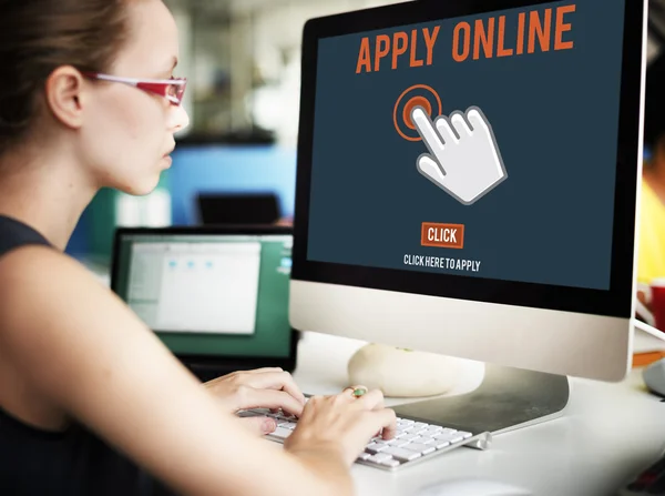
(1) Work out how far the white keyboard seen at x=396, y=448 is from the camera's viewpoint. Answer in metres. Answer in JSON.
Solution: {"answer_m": 1.153}
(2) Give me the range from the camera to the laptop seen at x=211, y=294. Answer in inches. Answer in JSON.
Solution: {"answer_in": 62.9}
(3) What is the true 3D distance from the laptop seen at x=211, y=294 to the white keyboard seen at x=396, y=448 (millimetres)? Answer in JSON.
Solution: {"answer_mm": 521}
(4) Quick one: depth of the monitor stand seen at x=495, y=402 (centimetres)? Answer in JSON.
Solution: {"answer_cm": 135.0}
